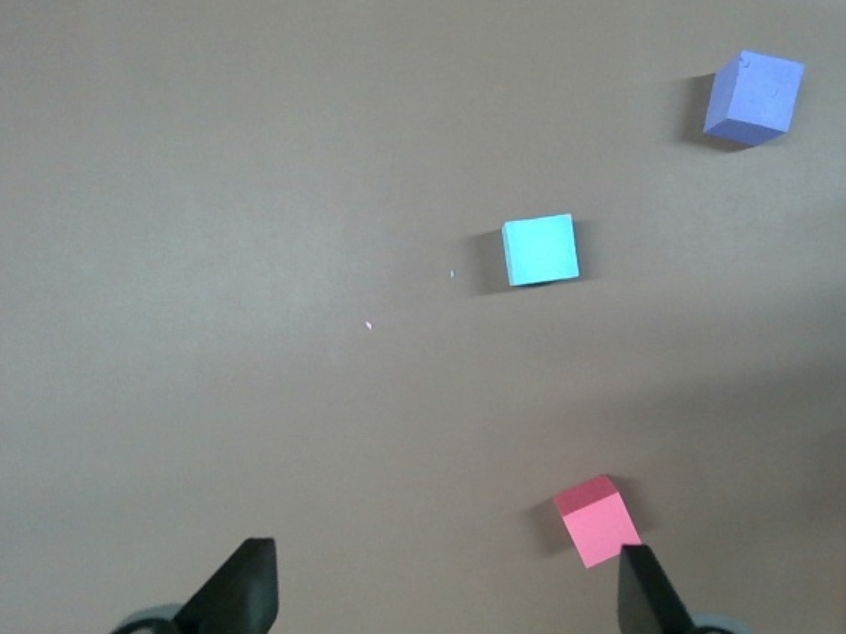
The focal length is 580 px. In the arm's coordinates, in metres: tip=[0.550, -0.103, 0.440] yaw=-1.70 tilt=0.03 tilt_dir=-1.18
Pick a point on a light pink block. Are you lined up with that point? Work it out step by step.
Light pink block: pixel (592, 508)
Going straight down, the gripper lands at: (464, 382)
Offset right in the picture ≈ 0.124 m
Offset up in the picture ≈ -0.119 m
Picture right, in the arm's axes = (cos(yaw), sin(yaw)) = (cos(-1.70), sin(-1.70)) = (-0.129, -0.992)
Picture up, in the arm's axes = (-sin(yaw), cos(yaw)) = (0.992, -0.129)
Move = offset right × picture right + offset up × picture up = 0.124 × (-0.129, -0.992) + (-0.119) × (0.992, -0.129) = (-0.134, -0.108) m
Goal = tip + move = (0.550, -0.103) + (-0.134, -0.108) = (0.416, -0.211) m
Distance to move = √((-0.134)² + (-0.108)²) = 0.172 m
Lined up (within 0.02 m)? 0.172 ≥ 0.02, so no
